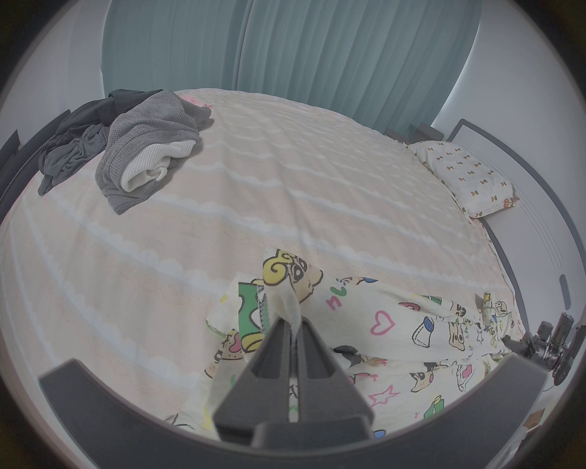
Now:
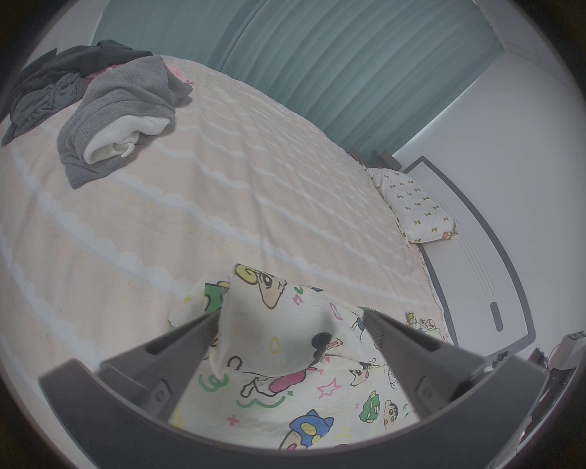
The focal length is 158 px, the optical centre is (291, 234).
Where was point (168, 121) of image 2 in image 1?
[193, 142]
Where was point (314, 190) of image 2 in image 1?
[353, 175]
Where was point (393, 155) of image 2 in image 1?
[431, 125]
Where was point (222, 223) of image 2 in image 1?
[256, 221]
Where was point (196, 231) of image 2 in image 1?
[232, 233]
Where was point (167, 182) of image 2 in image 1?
[201, 193]
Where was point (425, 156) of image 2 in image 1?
[464, 118]
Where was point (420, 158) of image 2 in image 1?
[461, 122]
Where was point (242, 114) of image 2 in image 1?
[264, 120]
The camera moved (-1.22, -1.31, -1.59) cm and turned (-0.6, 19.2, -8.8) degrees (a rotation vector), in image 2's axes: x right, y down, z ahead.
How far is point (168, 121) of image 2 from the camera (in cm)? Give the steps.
In image 1: (193, 142)
Lens distortion: too large to triangulate
Depth ≈ 16.8 cm
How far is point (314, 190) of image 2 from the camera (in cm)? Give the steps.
In image 1: (353, 175)
Lens distortion: small
With the camera's turn undone = (353, 175) rotated by (0.6, -19.2, 8.8) degrees = (305, 183)
Disparity in x = 305 - 314 = -9 px, too small to triangulate
Depth ≈ 34.3 cm
